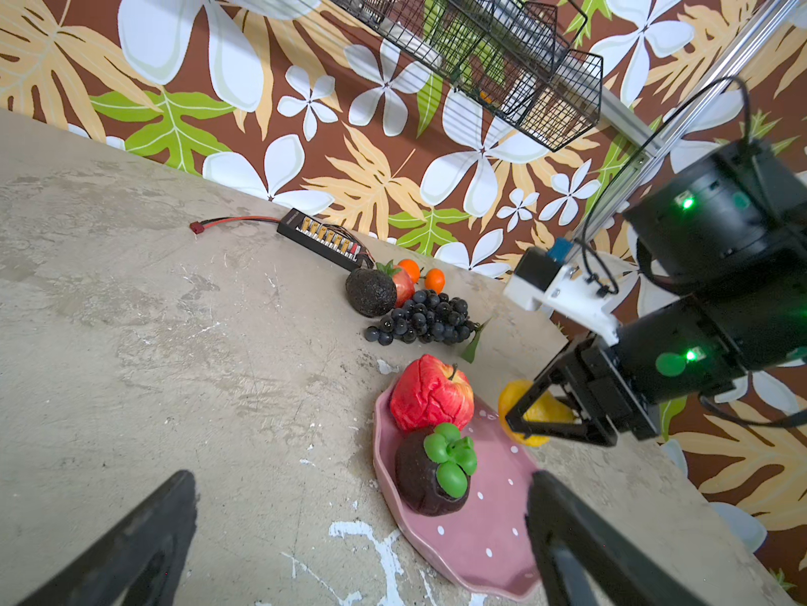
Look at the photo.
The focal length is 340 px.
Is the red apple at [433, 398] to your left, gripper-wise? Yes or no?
No
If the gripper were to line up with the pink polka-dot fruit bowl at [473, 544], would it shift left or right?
Right
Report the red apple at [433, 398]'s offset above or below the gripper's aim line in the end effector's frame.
Down by 0.116 meters
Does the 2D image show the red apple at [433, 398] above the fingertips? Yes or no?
Yes
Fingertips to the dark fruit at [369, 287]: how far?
Approx. 0.339 meters
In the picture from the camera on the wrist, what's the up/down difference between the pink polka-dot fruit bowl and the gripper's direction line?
Down by 0.205 meters
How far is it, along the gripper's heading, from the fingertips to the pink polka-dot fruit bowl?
Approx. 0.101 meters
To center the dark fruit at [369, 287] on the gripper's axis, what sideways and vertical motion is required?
Right by 0.010 meters and down by 0.092 meters
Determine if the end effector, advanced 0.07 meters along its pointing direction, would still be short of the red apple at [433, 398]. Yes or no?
Yes
